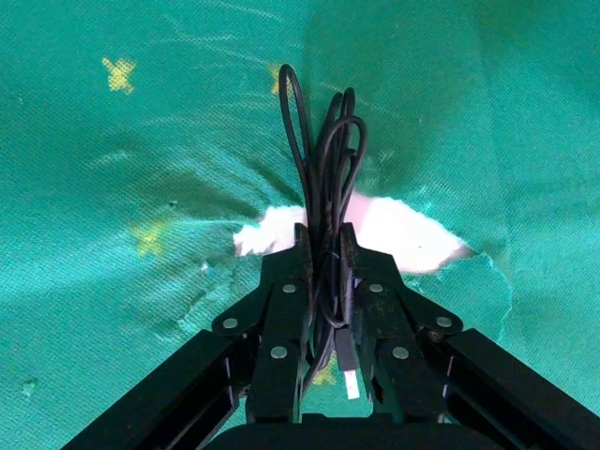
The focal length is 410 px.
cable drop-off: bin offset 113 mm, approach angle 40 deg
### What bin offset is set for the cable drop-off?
The bin offset for the cable drop-off is 113 mm.

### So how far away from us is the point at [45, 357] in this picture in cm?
The point at [45, 357] appears at a camera distance of 15.6 cm.

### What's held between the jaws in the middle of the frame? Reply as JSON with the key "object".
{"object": "bundled black cable"}

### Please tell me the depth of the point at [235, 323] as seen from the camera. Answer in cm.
From where the picture was taken, the point at [235, 323] is about 10.0 cm away.

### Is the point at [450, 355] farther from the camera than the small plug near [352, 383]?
no

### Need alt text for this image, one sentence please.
A black two-jaw gripper holds a bundled black cable above a torn green cloth with faded yellow marks.

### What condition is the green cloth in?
It's torn, with a ragged hole showing a white surface underneath.

